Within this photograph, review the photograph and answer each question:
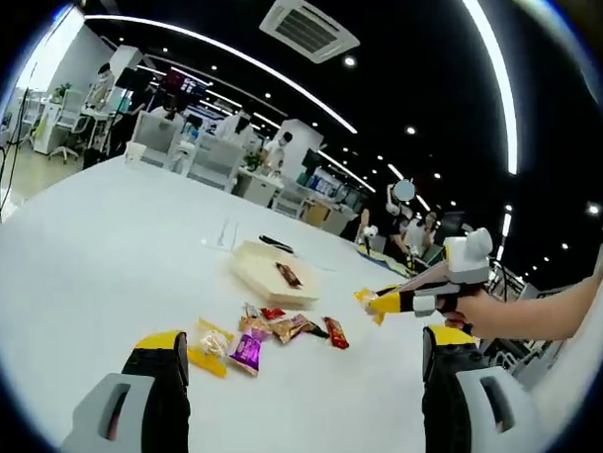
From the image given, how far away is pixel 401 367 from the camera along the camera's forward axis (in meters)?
0.33

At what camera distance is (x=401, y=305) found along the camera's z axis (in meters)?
0.25

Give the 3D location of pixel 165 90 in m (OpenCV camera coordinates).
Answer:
(-1.616, -1.644, 1.707)

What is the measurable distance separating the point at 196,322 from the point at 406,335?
54.0 centimetres

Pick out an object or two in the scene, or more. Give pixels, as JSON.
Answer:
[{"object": "tray", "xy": [264, 279]}]

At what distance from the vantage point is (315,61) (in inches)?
78.12

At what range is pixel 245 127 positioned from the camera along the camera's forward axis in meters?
2.14

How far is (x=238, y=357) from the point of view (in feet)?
0.67

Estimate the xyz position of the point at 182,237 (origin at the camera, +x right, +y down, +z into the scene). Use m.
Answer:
(-0.262, 0.023, 0.407)

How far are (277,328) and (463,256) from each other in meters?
0.29

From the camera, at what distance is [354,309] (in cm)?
51.0

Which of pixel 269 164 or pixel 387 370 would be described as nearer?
pixel 387 370

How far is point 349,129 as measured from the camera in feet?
13.49

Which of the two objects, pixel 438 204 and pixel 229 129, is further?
pixel 438 204

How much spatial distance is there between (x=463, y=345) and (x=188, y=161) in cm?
197.8

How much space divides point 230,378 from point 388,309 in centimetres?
22.7

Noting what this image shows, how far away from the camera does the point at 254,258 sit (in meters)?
0.49

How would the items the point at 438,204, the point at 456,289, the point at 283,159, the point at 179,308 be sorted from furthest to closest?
1. the point at 438,204
2. the point at 283,159
3. the point at 179,308
4. the point at 456,289
